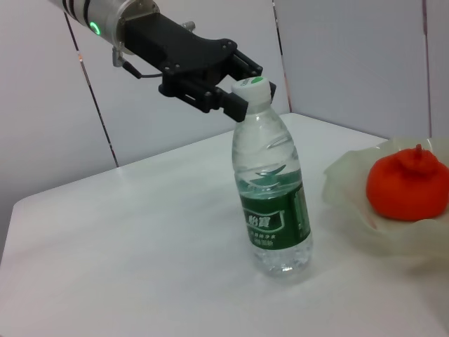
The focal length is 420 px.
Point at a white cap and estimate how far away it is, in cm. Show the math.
Pixel: (255, 90)
Opposite edges: (236, 94), (270, 88)
Size in the image = sqrt((270 - 236)^2 + (94 - 88)^2) = 35 px
Real size ≈ 3.0 cm
Distance from the camera = focal length * real size / size in the image = 420 * 3.0 / 35 = 36.0 cm
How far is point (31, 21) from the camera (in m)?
0.749
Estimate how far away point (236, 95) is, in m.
0.370
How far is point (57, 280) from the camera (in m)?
0.512
